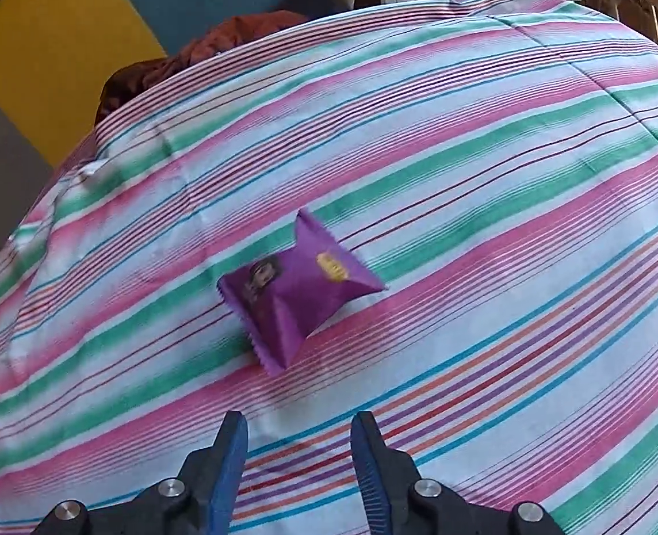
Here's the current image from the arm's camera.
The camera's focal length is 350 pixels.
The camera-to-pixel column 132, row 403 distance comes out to 16.2cm.
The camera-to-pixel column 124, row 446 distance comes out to 15.0cm.
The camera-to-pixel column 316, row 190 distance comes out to 19.9cm.
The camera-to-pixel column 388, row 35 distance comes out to 27.3cm.
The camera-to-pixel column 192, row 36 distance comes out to 59.6cm.
